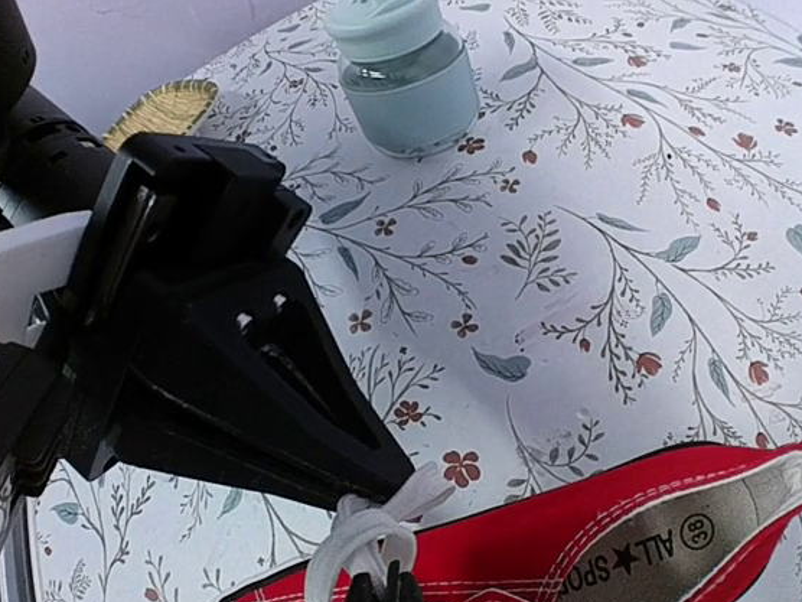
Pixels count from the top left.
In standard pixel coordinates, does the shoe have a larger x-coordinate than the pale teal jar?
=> Yes
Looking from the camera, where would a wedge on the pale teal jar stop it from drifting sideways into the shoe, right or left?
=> Right
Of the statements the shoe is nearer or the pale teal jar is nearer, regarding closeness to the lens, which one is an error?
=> The pale teal jar is nearer
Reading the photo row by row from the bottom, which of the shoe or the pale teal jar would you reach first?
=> The shoe
